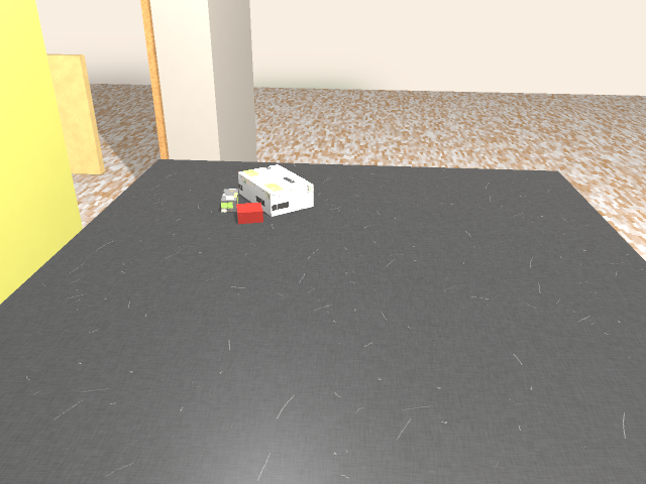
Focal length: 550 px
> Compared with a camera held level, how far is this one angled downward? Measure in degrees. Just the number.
26
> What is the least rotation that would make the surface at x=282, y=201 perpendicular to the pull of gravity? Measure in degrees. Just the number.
90
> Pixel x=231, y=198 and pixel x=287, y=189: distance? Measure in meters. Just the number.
0.11
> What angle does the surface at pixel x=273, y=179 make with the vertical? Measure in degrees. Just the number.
90
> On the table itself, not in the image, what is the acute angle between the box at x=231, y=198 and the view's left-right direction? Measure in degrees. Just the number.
87
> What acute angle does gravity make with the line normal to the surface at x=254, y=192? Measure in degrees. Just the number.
90
